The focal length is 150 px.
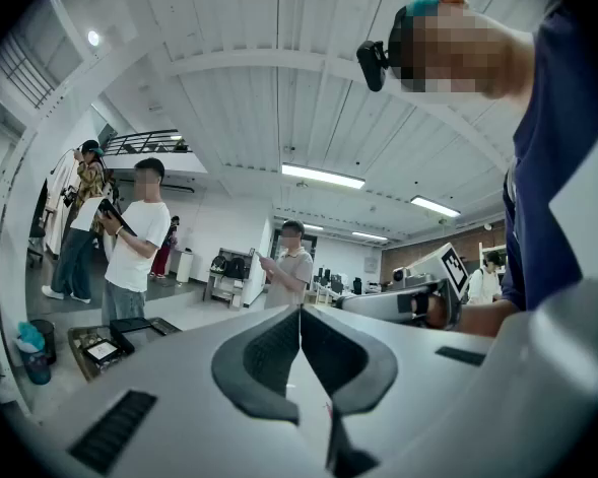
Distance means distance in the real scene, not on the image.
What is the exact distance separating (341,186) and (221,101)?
7.888ft

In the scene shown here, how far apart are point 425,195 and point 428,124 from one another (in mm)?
1760

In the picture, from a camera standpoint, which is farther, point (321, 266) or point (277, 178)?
point (321, 266)

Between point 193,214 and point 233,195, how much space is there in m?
1.19

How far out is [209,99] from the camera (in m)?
1.28

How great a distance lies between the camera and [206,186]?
356.8 centimetres

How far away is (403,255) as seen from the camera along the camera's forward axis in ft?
15.59

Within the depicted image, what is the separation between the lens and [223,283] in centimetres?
332.1

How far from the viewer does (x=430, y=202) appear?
206.0 centimetres

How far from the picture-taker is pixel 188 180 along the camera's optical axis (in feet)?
10.87

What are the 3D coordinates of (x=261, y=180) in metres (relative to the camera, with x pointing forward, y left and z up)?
(2.788, 0.729, 1.134)

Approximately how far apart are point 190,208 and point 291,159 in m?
3.07

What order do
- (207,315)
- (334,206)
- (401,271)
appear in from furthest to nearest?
(334,206)
(207,315)
(401,271)

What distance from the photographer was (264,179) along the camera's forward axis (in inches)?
107.44

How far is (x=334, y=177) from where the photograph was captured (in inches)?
76.83

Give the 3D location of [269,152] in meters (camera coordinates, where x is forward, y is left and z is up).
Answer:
(2.213, 0.475, 1.377)

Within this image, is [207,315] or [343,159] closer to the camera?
[343,159]
